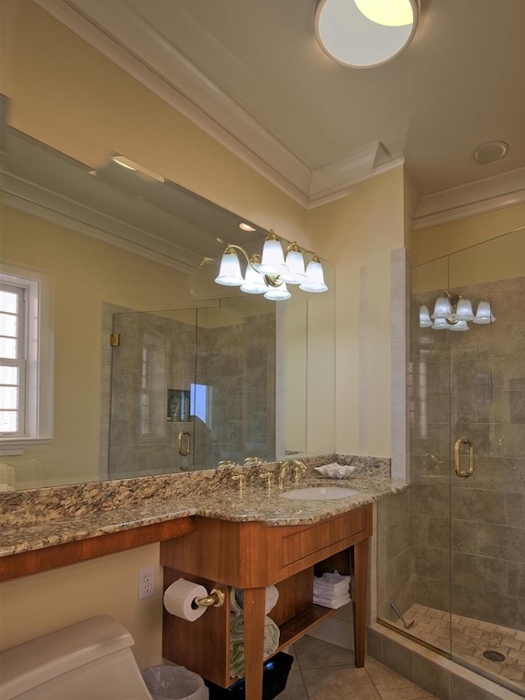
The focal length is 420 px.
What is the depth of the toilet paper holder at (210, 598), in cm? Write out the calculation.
Opposite edges: (192, 600), (225, 598)
Actual size ≈ 11.4 cm
Apparent size = √((225 - 192)² + (600 - 598)²) = 33 px
Distance from the camera = focal length × actual size / apparent size = 420 × 11.4 / 33 = 145.1 cm
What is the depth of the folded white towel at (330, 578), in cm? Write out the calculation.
Opposite edges: (313, 580), (350, 577)
Actual size ≈ 17.9 cm
Apparent size = √((350 - 313)² + (580 - 577)²) = 37 px
Distance from the camera = focal length × actual size / apparent size = 420 × 17.9 / 37 = 203.2 cm
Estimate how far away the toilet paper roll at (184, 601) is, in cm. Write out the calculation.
Opposite edges: (163, 596), (207, 596)
Actual size ≈ 15.3 cm
Apparent size = 207 - 163 = 44 px
Distance from the camera = focal length × actual size / apparent size = 420 × 15.3 / 44 = 146.0 cm
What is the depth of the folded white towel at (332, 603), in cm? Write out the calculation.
Opposite edges: (313, 603), (350, 601)
Actual size ≈ 18.1 cm
Apparent size = √((350 - 313)² + (603 - 601)²) = 37 px
Distance from the camera = focal length × actual size / apparent size = 420 × 18.1 / 37 = 205.5 cm
